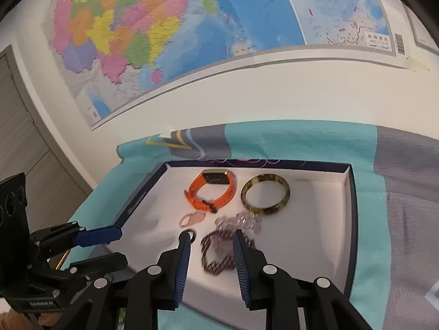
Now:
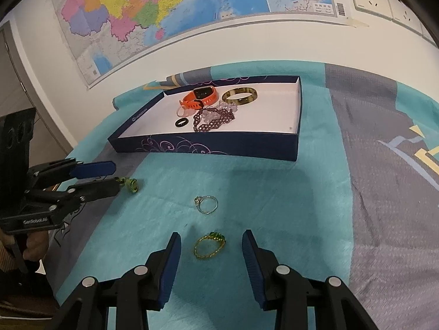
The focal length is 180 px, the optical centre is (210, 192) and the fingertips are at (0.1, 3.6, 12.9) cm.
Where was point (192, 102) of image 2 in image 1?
[200, 204]
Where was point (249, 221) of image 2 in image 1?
out of view
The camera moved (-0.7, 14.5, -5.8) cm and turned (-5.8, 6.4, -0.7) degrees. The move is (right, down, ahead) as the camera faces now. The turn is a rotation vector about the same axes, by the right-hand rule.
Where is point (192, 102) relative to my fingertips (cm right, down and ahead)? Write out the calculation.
Match in image 1: (200, 204)
Lens distortion: too large to triangulate
Depth by eye: about 28.2 cm
Right of the camera: about -3.2 cm
Down from the camera: about -15.3 cm
From the fingertips = (right, down, depth) - fingertips = (-3.2, -15.3, 28.2) - (0.1, 3.6, 12.9) = (-3.3, -18.9, 15.3) cm
If I closed now, would that point be between the fingertips? no
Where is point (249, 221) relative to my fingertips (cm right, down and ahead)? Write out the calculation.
Match in image 1: out of view, so can't triangulate
Depth by eye: about 13.6 cm
Right of the camera = (x - centre x) * depth / focal length = (249 - 210) * 13.6 / 180 = 2.9 cm
Down from the camera = (y - centre y) * depth / focal length = (221 - 192) * 13.6 / 180 = 2.2 cm
From the fingertips = (right, down, depth) - fingertips = (2.9, 2.2, 13.6) - (0.1, 3.6, 12.9) = (2.8, -1.4, 0.7) cm
If I closed now, would that point be between the fingertips? maybe
